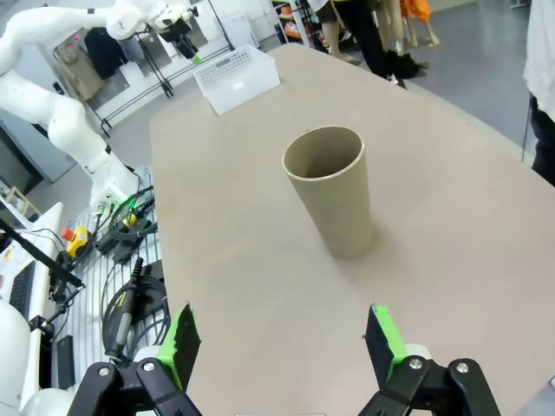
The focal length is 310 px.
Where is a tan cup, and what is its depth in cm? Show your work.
Pixel: (324, 162)
Endpoints: (306, 208), (367, 175)
Size in pixels = √((367 - 306)² + (208 - 175)²) = 69 px
Real size ≈ 7.4 cm
Distance from the camera = focal length × real size / size in pixels = 310 × 7.4 / 69 = 33.2 cm
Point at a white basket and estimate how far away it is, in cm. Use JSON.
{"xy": [249, 74], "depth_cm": 74.5}
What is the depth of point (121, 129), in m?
3.509
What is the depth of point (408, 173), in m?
0.465
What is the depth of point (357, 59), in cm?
258.7
